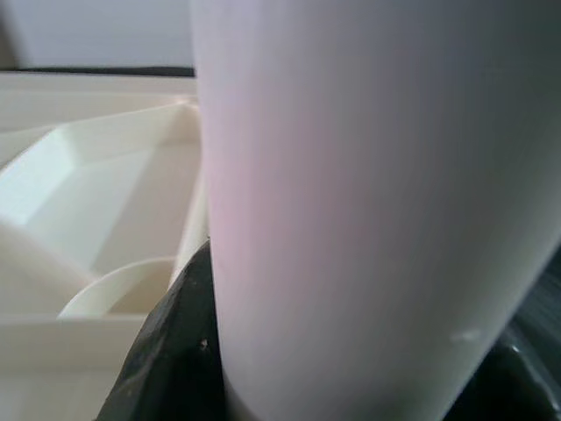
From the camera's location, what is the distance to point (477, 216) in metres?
0.05

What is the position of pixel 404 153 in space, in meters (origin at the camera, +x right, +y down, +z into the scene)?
(0.015, -0.006, 0.042)

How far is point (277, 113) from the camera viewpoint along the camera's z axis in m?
0.04

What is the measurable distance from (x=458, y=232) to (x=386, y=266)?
1.1 centimetres

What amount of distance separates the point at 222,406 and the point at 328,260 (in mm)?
34

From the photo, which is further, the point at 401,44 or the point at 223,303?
the point at 223,303

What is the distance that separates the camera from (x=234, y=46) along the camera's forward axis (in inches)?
1.71

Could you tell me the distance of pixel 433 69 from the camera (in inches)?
1.48

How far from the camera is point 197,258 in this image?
7.2cm

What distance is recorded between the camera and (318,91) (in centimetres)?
4.1

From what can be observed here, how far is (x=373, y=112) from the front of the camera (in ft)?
0.13

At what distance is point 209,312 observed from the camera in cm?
6.1

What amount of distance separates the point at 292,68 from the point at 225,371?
50 millimetres

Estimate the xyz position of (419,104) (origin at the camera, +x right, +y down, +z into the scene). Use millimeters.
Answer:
(16, -11, 39)

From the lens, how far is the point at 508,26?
0.04 metres

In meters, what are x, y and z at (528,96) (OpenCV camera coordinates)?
(0.027, -0.012, 0.039)

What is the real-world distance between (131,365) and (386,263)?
44 millimetres
